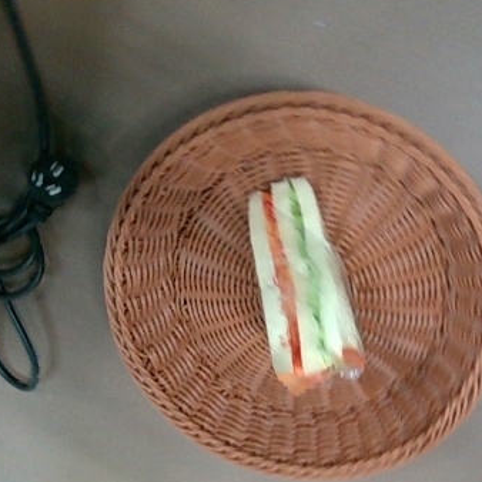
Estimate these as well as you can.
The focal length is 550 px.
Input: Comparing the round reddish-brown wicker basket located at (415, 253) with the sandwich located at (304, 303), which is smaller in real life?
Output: sandwich
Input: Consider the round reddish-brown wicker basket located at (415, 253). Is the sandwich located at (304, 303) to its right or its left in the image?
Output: left
